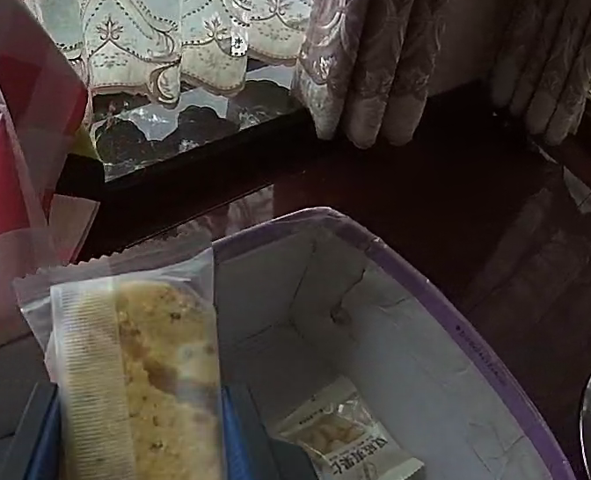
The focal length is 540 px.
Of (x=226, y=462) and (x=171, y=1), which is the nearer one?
(x=226, y=462)

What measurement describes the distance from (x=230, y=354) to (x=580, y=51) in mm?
1288

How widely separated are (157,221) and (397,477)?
0.860 meters

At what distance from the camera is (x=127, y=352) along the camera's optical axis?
0.115 metres

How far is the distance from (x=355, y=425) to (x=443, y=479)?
2.66 inches

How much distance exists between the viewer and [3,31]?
13.51 inches

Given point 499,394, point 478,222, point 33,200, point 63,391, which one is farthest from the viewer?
point 478,222

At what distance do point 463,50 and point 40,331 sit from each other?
4.590ft

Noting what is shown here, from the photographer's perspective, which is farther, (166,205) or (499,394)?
(166,205)

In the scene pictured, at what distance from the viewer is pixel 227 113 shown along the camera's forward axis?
1.163 m

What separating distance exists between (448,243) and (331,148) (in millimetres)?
357

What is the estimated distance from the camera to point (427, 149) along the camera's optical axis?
55.58 inches

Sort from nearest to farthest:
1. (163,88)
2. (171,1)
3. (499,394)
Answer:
(499,394) → (171,1) → (163,88)

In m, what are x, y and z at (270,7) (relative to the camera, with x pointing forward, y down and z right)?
(1.081, -0.491, -0.031)

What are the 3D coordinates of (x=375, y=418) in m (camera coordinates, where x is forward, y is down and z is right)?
(0.341, 0.114, 0.057)

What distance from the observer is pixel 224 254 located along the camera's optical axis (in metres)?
0.278

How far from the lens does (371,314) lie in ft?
1.052

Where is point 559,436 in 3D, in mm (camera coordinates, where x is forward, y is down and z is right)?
(939, 367, 550)

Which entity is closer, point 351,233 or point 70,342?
point 70,342

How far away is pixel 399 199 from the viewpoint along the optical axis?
1265 millimetres

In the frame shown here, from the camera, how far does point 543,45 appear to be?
1.262 m

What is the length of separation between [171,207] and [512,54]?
994mm

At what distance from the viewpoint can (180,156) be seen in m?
1.068
